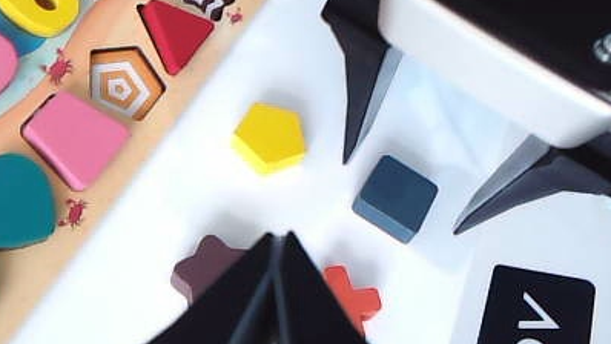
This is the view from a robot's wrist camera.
If a pointer moved straight across the picture from right to left, would it pass the red cross before the brown star block at <214, 258>? -> yes
If a detector's box for the brown star block at <214, 258> landed squarely on the red cross, is the box displaced to the right or left of where it belongs? -> right
